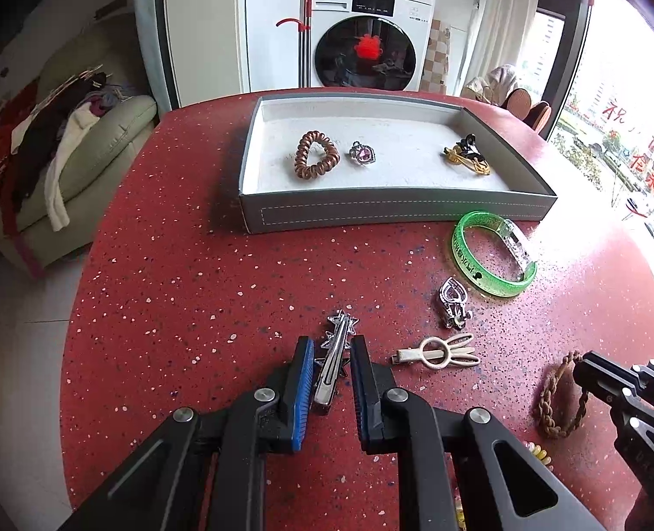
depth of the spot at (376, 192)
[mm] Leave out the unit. 166
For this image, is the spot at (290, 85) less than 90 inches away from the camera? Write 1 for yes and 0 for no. 1
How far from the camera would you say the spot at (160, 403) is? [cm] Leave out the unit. 11.4
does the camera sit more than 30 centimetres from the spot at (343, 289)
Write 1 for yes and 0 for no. 0
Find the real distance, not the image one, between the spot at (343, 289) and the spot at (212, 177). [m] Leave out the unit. 0.172
